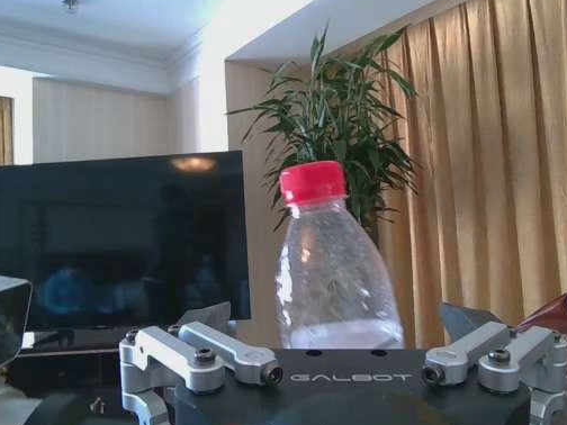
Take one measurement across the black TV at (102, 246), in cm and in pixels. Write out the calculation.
True span ≈ 89.5 cm
Edge pixels: (97, 161), (107, 326)
Span in the image = √((107 - 97)² + (326 - 161)²) = 165 px
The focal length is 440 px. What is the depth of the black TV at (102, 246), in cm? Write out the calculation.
Distance from the camera = focal length · true span / span in the image = 440 · 89.5 / 165 = 238.7 cm
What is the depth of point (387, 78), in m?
2.776
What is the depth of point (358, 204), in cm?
193.8
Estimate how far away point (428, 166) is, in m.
2.572
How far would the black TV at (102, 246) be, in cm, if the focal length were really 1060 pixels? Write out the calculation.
Distance from the camera = focal length · true span / span in the image = 1060 · 89.5 / 165 = 575.0 cm
